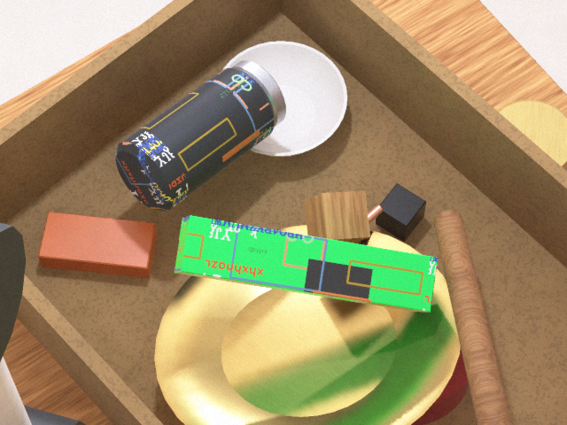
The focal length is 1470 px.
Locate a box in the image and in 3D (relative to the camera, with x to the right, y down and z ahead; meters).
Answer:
(305, 264), at (0.017, 0.041, 1.153)

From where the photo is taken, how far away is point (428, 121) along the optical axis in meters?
1.334

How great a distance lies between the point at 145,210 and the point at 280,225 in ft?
0.406

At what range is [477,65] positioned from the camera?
4.616 ft

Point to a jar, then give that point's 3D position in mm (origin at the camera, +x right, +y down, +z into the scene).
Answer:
[200,135], at (-70, -65, 1244)

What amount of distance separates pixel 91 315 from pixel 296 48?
316 millimetres

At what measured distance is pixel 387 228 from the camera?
1.320 meters

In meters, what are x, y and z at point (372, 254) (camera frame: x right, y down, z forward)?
(0.071, 0.033, 1.166)

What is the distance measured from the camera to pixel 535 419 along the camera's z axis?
124.3cm

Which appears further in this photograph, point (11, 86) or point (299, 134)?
point (11, 86)

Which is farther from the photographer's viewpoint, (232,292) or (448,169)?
(448,169)

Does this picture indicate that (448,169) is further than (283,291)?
Yes

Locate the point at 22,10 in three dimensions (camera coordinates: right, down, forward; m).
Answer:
(-0.449, -0.348, 2.530)

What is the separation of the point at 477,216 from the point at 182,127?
0.285 m

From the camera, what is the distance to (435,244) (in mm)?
1318

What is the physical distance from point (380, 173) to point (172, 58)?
0.218m

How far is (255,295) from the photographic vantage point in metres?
1.256

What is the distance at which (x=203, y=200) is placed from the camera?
4.401ft

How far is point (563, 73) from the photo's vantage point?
245.7 centimetres
